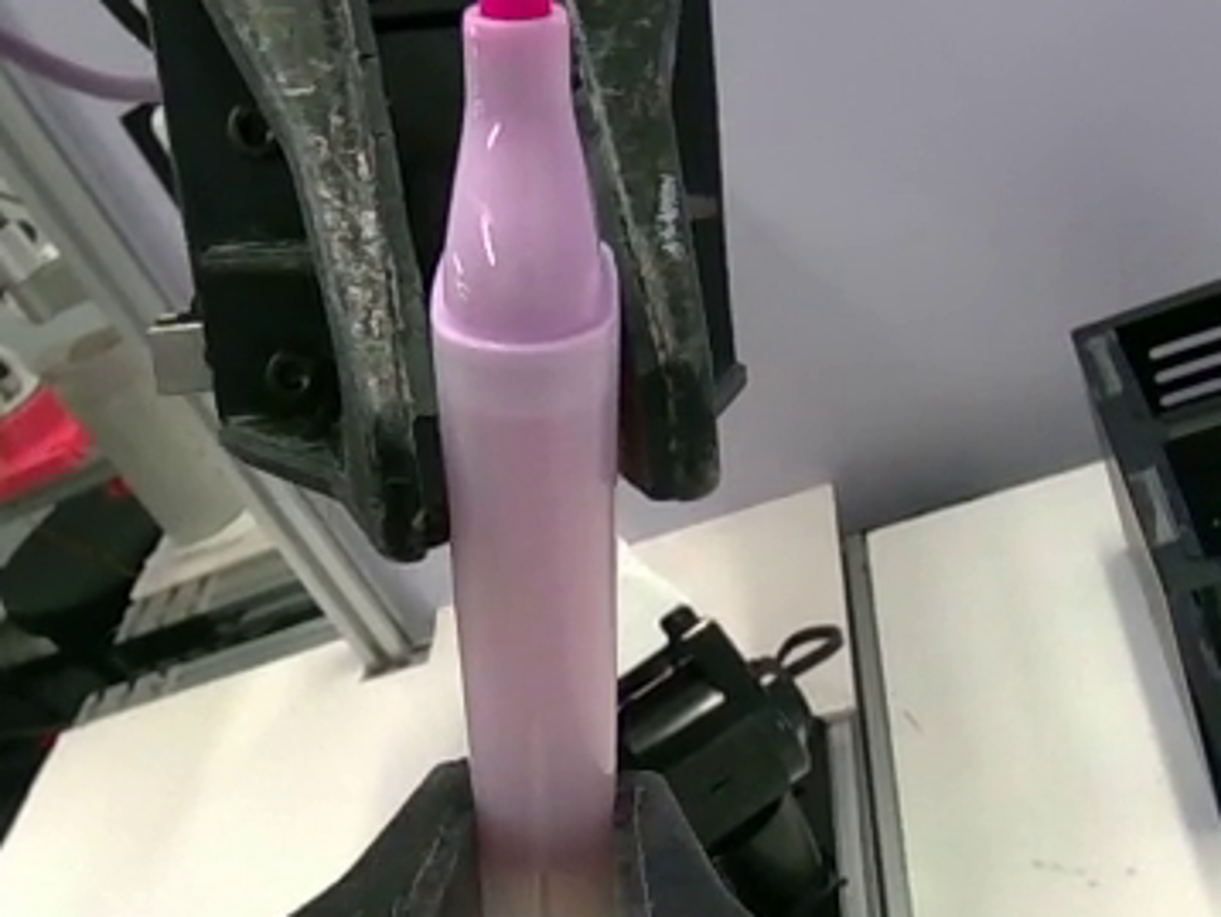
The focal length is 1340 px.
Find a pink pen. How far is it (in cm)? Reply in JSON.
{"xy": [523, 305], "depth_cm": 9.8}
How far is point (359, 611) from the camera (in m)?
0.85
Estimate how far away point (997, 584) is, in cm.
68.9
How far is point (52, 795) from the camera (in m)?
0.94
